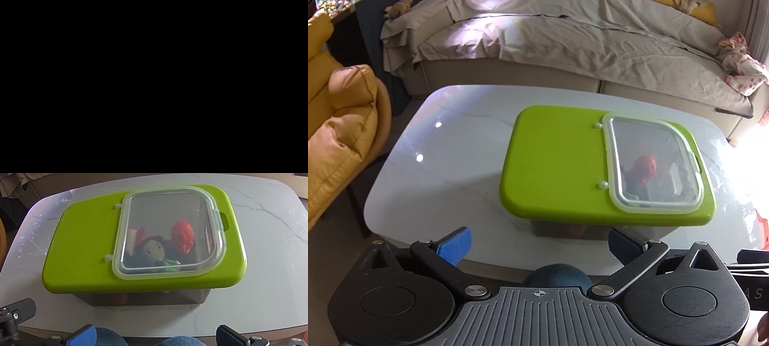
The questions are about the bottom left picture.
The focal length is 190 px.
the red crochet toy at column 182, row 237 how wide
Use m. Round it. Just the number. 0.04
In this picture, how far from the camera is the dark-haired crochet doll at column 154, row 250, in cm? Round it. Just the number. 30
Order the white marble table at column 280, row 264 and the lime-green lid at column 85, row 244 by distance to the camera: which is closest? lime-green lid
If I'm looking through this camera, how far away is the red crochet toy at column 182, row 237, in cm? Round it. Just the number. 30
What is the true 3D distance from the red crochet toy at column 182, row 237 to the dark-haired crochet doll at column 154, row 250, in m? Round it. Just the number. 0.05
